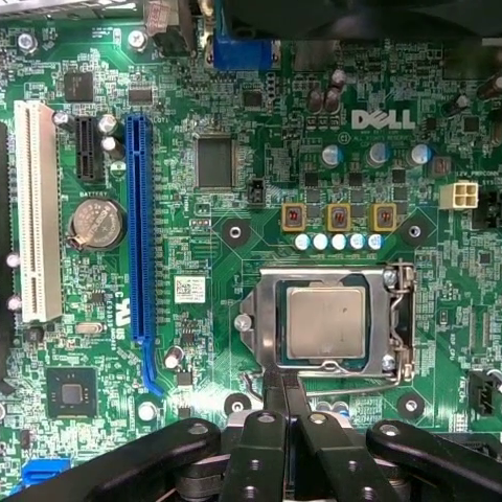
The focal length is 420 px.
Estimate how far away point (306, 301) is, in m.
0.17
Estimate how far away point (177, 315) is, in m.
0.18
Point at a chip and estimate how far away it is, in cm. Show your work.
Position in the image: (77, 83)
Endpoints: (78, 72), (78, 101)
Apparent size = 101 − 72 = 29 px
Real size ≈ 1.2 cm
Depth = focal length × real size / apparent size = 420 × 1.2 / 29 = 17.4 cm
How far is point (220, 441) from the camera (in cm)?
10.7
